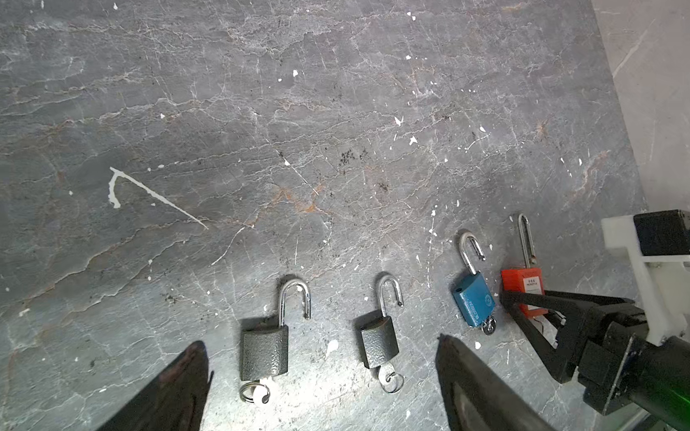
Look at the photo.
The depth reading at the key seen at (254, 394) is 18.8 centimeters.
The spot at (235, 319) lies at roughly 19.2 centimeters from the camera.
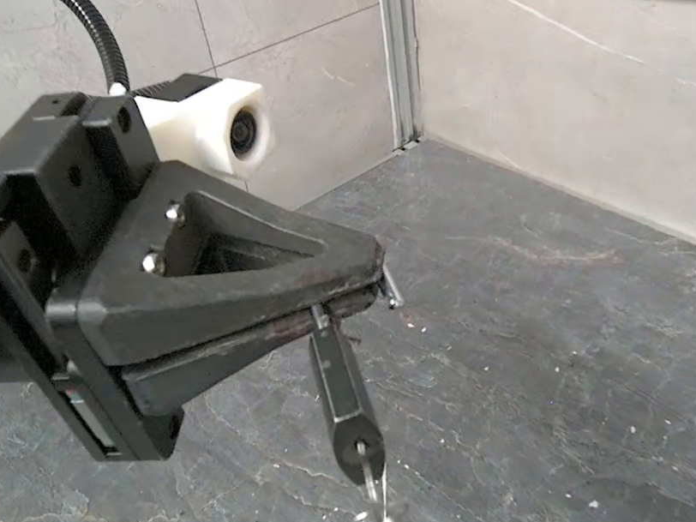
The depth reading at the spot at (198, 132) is 22.8 centimeters.
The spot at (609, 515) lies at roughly 38.6 centimeters from the camera.
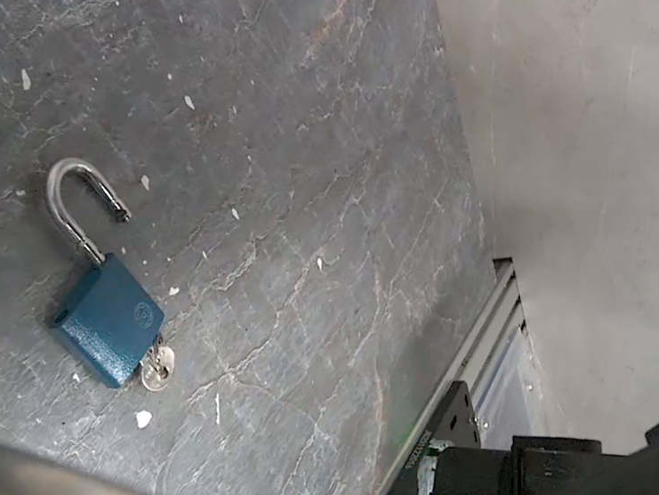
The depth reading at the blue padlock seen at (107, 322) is 22.4 centimeters.
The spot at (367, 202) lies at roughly 43.5 centimeters from the camera.
